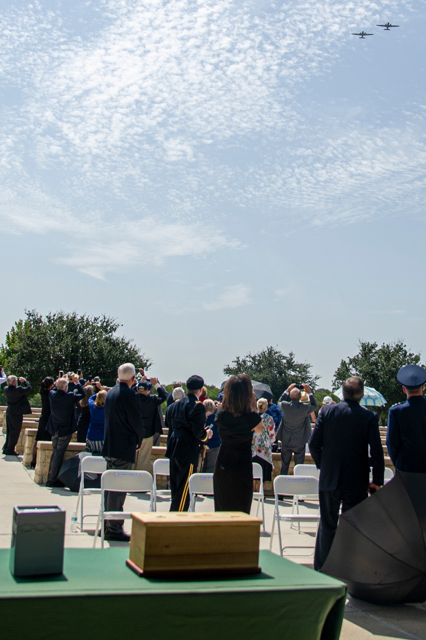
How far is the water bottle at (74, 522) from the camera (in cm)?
734.4
